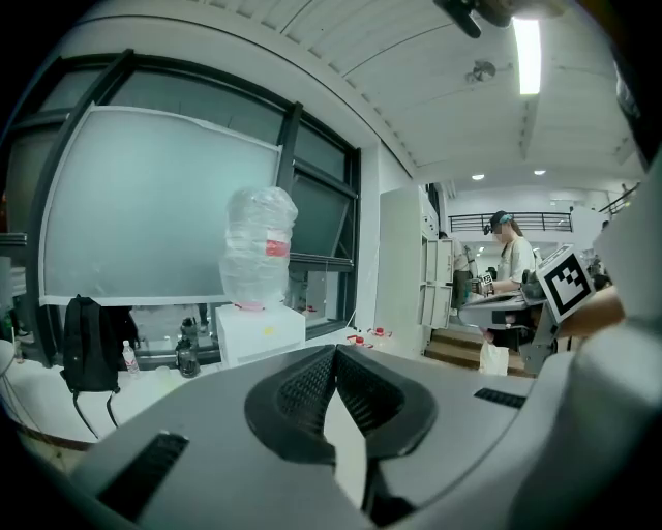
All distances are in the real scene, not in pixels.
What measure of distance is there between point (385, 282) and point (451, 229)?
7012 millimetres

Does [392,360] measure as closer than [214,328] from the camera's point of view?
Yes

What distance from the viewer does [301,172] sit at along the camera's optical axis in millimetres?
1211

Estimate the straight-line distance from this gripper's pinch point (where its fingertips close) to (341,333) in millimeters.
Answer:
1527

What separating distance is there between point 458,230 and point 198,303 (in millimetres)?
8487

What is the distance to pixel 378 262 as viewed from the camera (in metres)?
1.527

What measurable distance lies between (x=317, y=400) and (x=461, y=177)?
305.2cm

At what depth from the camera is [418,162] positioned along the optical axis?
2183mm

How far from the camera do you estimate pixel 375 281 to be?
5.001ft

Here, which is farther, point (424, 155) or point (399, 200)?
point (424, 155)

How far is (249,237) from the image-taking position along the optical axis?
0.477 m

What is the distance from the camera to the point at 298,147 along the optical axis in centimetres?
129.3

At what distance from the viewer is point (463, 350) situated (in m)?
1.454

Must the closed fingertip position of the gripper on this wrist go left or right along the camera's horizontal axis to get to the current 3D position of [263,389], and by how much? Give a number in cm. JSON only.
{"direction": "left", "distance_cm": 3.8}

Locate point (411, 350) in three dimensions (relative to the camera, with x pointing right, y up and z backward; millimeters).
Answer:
(700, -762, -1222)

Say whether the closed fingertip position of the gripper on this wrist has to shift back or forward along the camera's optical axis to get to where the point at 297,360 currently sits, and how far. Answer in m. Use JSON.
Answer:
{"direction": "back", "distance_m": 0.028}

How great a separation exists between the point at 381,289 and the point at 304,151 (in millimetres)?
1572

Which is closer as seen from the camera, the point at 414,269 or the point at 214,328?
the point at 214,328

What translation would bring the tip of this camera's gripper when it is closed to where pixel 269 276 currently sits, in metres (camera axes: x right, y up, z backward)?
(-0.229, 0.014, -0.410)

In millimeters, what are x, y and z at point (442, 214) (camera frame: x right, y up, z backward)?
(4797, 2241, -5906)

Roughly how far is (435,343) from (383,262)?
56.00 inches

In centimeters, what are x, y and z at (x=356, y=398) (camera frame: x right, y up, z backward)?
(1.4, -8.1, -7.9)

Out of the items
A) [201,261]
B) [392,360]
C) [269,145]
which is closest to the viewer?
[392,360]

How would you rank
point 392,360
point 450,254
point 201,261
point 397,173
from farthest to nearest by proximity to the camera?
point 397,173
point 450,254
point 201,261
point 392,360

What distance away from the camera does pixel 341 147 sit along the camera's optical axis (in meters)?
1.668

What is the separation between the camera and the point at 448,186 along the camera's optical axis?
538.7 cm

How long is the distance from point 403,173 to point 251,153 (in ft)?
7.071
